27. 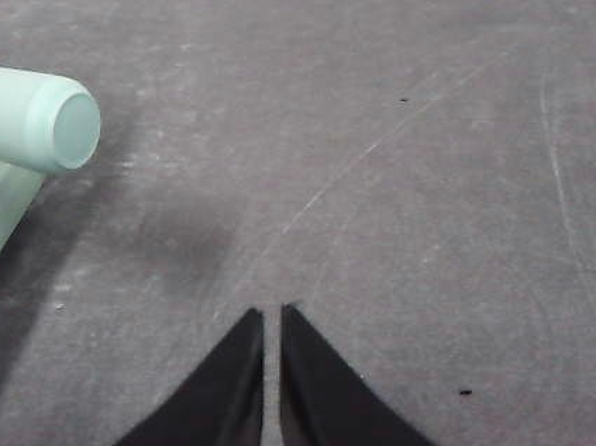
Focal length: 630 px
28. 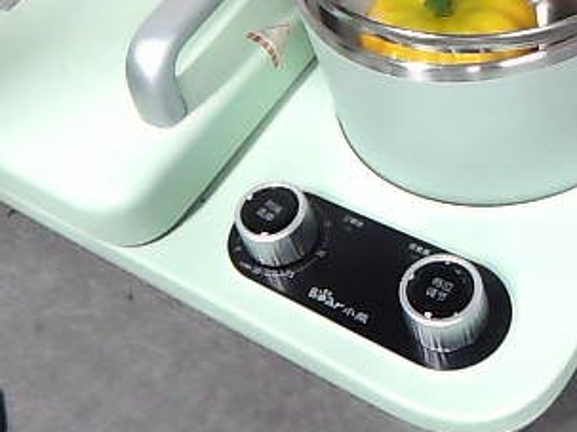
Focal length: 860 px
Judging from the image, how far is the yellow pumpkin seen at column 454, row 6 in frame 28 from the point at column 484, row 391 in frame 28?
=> It's about 165mm.
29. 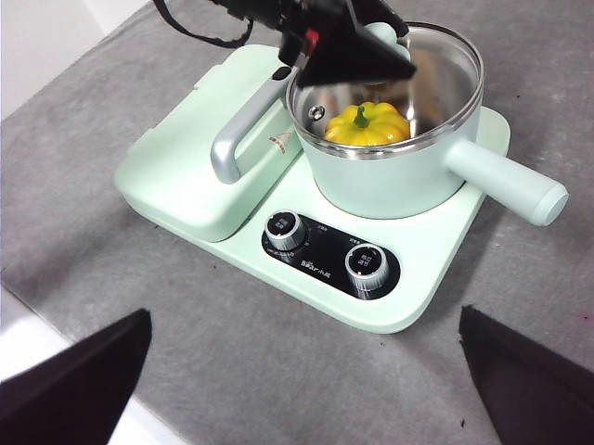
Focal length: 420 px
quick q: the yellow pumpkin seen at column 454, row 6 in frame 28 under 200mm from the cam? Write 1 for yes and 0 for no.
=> 0
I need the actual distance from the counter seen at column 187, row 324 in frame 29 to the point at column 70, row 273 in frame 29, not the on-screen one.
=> Around 187mm.
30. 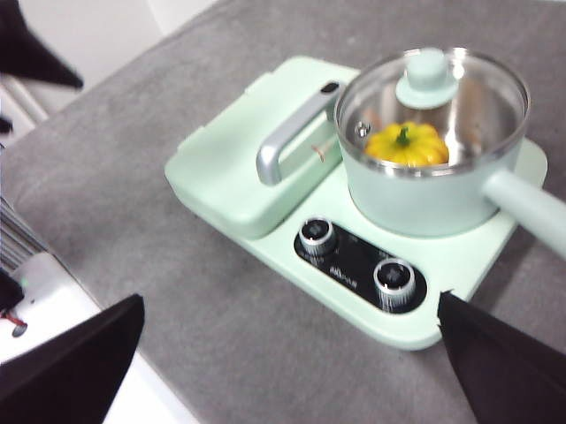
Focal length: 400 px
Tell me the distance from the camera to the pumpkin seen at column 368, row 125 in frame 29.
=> Somewhere near 370mm.
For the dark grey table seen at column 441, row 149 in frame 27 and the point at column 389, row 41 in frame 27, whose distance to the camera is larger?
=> The point at column 389, row 41 in frame 27 is farther.
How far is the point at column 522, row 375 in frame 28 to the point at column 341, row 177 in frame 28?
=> Roughly 127mm in a straight line.
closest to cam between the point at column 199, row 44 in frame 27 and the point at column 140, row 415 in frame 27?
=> That would be the point at column 140, row 415 in frame 27.
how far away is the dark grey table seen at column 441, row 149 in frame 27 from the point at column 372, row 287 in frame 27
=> Just about 132mm.
